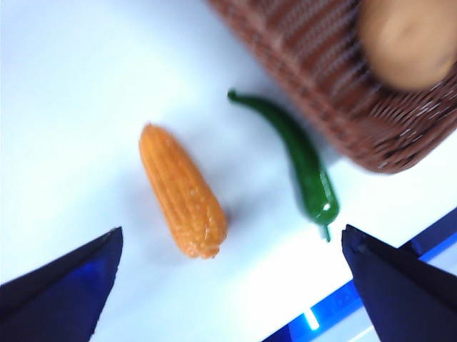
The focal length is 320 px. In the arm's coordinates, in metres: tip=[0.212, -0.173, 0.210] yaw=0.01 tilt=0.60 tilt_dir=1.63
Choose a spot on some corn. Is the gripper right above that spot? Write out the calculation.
Corn: at (183, 192)
Spot straight below the gripper: (240, 244)
Error right in the picture ~ -0.050 m
Error up in the picture ~ 0.044 m
Picture right, in the arm's axes = (cos(yaw), sin(yaw)) = (cos(0.01), sin(0.01)) = (1.000, 0.010)
Picture up, in the arm's axes = (-sin(yaw), cos(yaw)) = (-0.010, 1.000)
Move = error right * picture right + error up * picture up = -0.050 * (1.000, 0.010) + 0.044 * (-0.010, 1.000) = (-0.050, 0.043) m
New position = tip + move = (0.212, -0.173) + (-0.050, 0.043) = (0.162, -0.130) m
Distance to move = sqrt((-0.050)**2 + 0.043**2) = 0.066 m
Lined up (within 0.02 m)? 0.066 >= 0.02, so no
